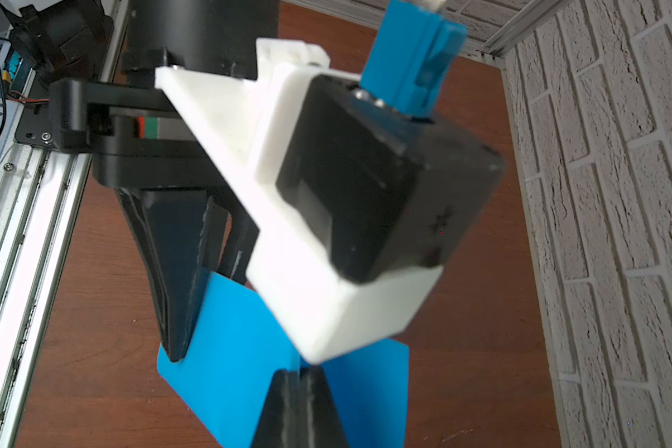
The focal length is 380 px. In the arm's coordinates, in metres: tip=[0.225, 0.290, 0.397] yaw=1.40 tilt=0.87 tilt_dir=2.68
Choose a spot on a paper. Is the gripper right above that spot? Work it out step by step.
Paper: pixel (210, 372)
Spot straight below the gripper: (264, 374)
Error right in the image ≈ -0.016 m
Error up in the image ≈ -0.002 m
Image right, in the arm's axes = (cos(yaw), sin(yaw)) = (cos(1.40), sin(1.40)) = (0.170, 0.985)
Image up, in the arm's axes = (-sin(yaw), cos(yaw)) = (-0.985, 0.170)
Move = error right × image right + error up × image up = -0.016 × (0.170, 0.985) + (-0.002) × (-0.985, 0.170) = (-0.001, -0.016) m
Target = tip + move = (0.225, 0.290) + (-0.001, -0.016) = (0.224, 0.274) m
Distance to move = √((-0.001)² + (-0.016)²) = 0.016 m
Lined up (within 0.02 m)? 0.016 < 0.02, so yes
